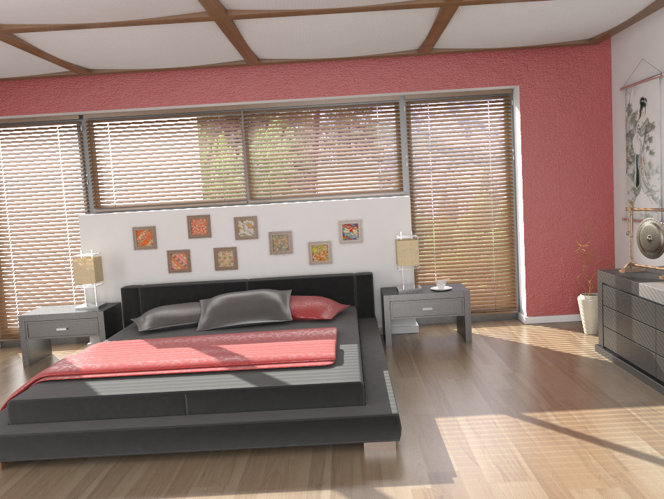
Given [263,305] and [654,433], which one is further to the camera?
[263,305]

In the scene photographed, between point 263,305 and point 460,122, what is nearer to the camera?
point 263,305

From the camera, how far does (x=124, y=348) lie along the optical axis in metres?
4.10

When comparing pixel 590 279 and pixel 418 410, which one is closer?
pixel 418 410

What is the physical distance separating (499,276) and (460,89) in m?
1.72

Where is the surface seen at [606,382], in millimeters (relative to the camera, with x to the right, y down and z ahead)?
(1721, 830, 3865)

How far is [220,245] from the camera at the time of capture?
17.9ft

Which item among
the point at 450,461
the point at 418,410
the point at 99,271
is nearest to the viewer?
the point at 450,461

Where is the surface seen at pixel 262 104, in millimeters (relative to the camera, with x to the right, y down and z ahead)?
(-628, -1304, 5573)

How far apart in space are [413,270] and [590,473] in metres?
2.67

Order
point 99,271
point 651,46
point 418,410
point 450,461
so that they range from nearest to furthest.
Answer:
point 450,461
point 418,410
point 651,46
point 99,271

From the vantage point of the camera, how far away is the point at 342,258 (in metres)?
5.43

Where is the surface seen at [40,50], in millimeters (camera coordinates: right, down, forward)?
(-2008, -1374, 4301)

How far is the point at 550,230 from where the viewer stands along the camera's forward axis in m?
5.47

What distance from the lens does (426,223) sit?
18.5ft

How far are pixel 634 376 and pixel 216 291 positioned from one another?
324cm

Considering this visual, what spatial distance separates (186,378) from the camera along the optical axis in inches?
135

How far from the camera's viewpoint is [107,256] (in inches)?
216

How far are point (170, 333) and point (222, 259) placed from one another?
102cm

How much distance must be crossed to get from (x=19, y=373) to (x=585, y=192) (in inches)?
195

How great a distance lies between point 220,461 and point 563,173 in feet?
12.7

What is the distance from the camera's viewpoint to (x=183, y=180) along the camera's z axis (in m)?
5.74

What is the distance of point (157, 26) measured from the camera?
3876 millimetres
